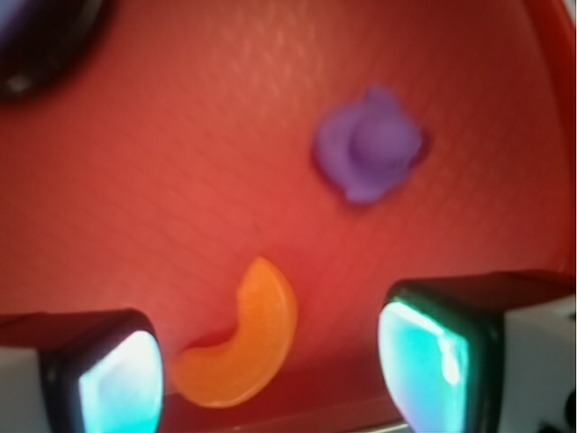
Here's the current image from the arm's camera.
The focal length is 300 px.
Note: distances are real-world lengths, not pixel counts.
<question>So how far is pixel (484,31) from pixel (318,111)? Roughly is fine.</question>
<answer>Measured point to point, pixel (484,31) and pixel (318,111) are 71mm apart.</answer>
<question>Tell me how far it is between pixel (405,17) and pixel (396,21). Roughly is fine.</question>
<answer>The actual distance between pixel (405,17) and pixel (396,21) is close to 4mm.</answer>
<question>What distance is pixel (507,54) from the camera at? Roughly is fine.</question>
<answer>Along the camera's viewing axis, pixel (507,54) is 103mm out.</answer>
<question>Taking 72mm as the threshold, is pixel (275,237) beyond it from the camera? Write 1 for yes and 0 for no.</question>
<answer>1</answer>
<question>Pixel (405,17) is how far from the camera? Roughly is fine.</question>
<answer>Measured from the camera, pixel (405,17) is 102mm away.</answer>
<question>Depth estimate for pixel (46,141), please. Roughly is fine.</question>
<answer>The camera is separated from pixel (46,141) by 106mm.</answer>
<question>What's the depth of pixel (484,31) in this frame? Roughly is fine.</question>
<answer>From where the picture was taken, pixel (484,31) is about 102mm away.</answer>
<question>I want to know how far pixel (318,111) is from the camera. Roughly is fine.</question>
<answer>The camera is separated from pixel (318,111) by 105mm.</answer>
